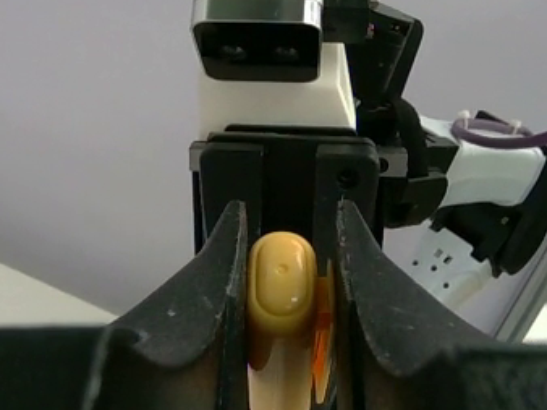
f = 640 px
[INFO] 3D distance between point [135, 229] and point [296, 376]: 29.9 inches
[INFO] point [264, 310] distance from viewpoint: 4.7 inches
[INFO] closer to viewer point [296, 376] vs point [49, 159]: point [296, 376]
[INFO] farther item, point [135, 229] vs point [546, 91]: point [135, 229]
[INFO] range to point [109, 318]: 32.5 inches
[INFO] measured depth of point [21, 17]: 31.1 inches
